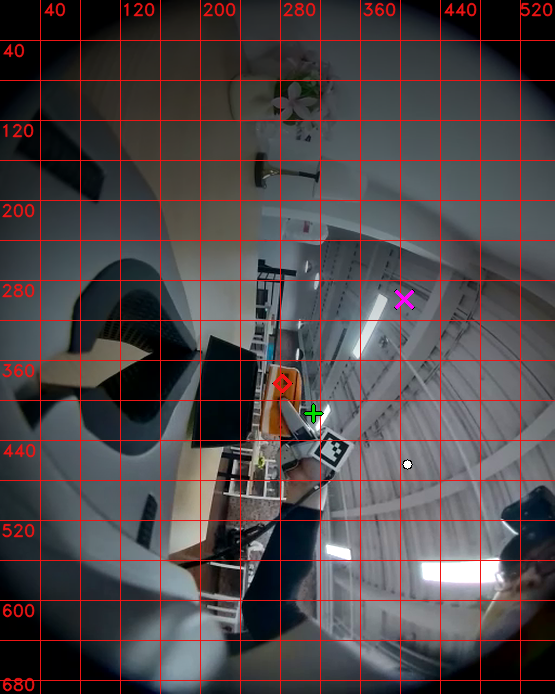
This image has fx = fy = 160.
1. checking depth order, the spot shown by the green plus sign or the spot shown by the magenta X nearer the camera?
The spot shown by the magenta X.
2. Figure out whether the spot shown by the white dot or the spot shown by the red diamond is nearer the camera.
The spot shown by the red diamond.
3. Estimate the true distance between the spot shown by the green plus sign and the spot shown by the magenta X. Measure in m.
Around 4.02 metres.
